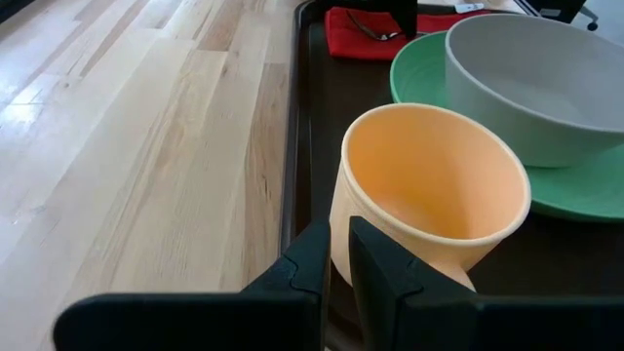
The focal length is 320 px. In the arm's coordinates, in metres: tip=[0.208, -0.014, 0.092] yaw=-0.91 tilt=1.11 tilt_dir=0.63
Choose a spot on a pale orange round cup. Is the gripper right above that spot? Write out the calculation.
Pale orange round cup: pixel (432, 180)
Where the gripper would land: (323, 330)
Offset right in the image ≈ 0.064 m
Offset up in the image ≈ 0.069 m
Image right, in the arm's axes = (cos(yaw), sin(yaw)) = (cos(-0.91), sin(-0.91)) = (0.614, -0.790)
Image up, in the arm's axes = (-sin(yaw), cos(yaw)) = (0.790, 0.614)
Move = offset right · image right + offset up · image up = 0.064 · (0.614, -0.790) + 0.069 · (0.790, 0.614) = (0.094, -0.008) m
New position = tip + move = (0.208, -0.014) + (0.094, -0.008) = (0.302, -0.022) m
Distance to move = √(0.094² + (-0.008)²) = 0.094 m
Lined up (within 0.02 m)? 0.094 ≥ 0.02, so no
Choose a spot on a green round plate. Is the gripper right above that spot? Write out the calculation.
Green round plate: pixel (577, 191)
Where the gripper would land: (323, 330)
Offset right in the image ≈ 0.202 m
Offset up in the image ≈ 0.100 m
Image right, in the arm's axes = (cos(yaw), sin(yaw)) = (cos(-0.91), sin(-0.91)) = (0.614, -0.790)
Image up, in the arm's axes = (-sin(yaw), cos(yaw)) = (0.790, 0.614)
Move = offset right · image right + offset up · image up = 0.202 · (0.614, -0.790) + 0.100 · (0.790, 0.614) = (0.203, -0.098) m
New position = tip + move = (0.208, -0.014) + (0.203, -0.098) = (0.411, -0.112) m
Distance to move = √(0.203² + (-0.098)²) = 0.225 m
Lined up (within 0.02 m)? 0.225 ≥ 0.02, so no
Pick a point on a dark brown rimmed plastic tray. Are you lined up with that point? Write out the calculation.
Dark brown rimmed plastic tray: pixel (560, 257)
Where the gripper would land: (323, 330)
Offset right in the image ≈ 0.170 m
Offset up in the image ≈ 0.050 m
Image right, in the arm's axes = (cos(yaw), sin(yaw)) = (cos(-0.91), sin(-0.91)) = (0.614, -0.790)
Image up, in the arm's axes = (-sin(yaw), cos(yaw)) = (0.790, 0.614)
Move = offset right · image right + offset up · image up = 0.170 · (0.614, -0.790) + 0.050 · (0.790, 0.614) = (0.144, -0.104) m
New position = tip + move = (0.208, -0.014) + (0.144, -0.104) = (0.352, -0.118) m
Distance to move = √(0.144² + (-0.104)²) = 0.178 m
Lined up (within 0.02 m)? 0.178 ≥ 0.02, so no
